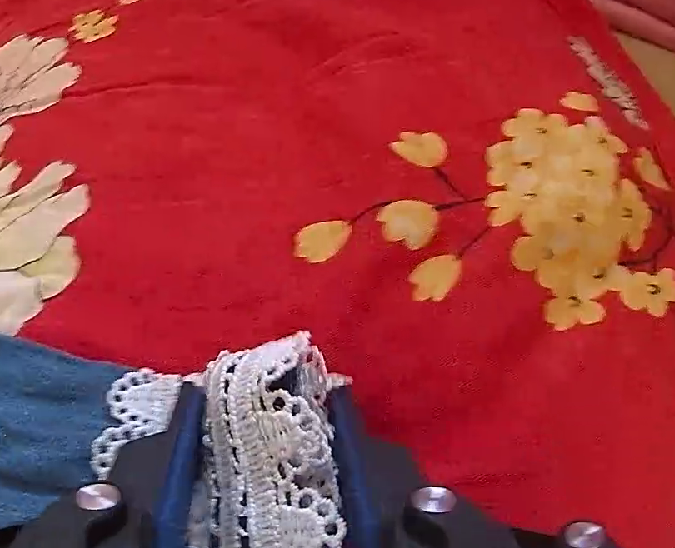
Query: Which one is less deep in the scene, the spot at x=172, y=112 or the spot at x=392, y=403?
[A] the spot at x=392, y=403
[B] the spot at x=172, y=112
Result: [A]
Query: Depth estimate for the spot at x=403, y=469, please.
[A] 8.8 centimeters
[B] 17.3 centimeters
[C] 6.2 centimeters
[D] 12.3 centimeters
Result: [A]
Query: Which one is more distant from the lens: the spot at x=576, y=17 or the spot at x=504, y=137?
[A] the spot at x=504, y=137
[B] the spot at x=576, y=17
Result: [B]
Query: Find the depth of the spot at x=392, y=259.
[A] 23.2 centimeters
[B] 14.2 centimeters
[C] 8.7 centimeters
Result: [B]
